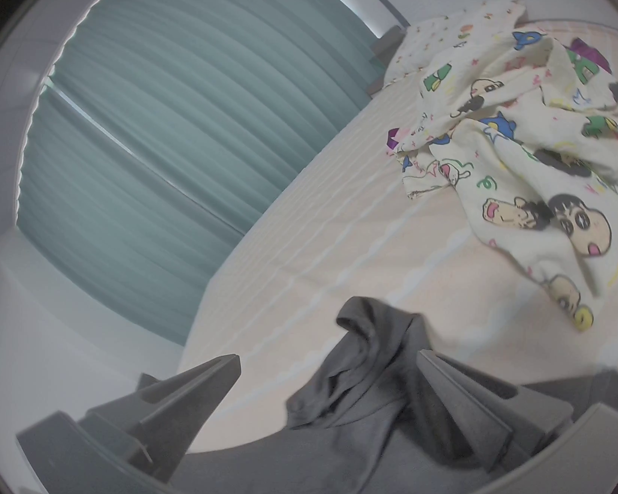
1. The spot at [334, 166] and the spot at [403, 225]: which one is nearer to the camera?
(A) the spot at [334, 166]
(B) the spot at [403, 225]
(B)
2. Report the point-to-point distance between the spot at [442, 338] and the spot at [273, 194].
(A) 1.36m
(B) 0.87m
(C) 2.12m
(A)
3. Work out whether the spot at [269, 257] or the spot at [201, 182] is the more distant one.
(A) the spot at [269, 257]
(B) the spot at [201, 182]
(B)
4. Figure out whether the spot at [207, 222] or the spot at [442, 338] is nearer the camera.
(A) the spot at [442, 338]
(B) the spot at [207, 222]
(A)
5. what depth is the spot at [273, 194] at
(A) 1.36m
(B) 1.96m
(A)
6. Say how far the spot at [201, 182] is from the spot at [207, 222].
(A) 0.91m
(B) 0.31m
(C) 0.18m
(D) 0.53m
(B)
